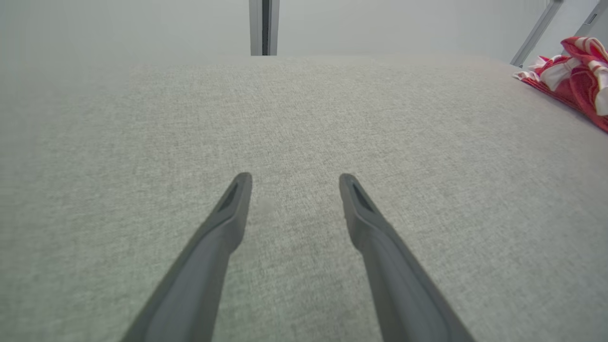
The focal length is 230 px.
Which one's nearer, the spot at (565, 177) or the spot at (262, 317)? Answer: spot at (262, 317)
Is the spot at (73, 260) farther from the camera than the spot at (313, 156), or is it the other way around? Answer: spot at (313, 156)
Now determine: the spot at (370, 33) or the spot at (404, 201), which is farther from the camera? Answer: spot at (370, 33)
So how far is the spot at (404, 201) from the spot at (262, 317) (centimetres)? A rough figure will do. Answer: 10
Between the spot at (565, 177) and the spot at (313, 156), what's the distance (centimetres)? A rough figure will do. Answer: 20
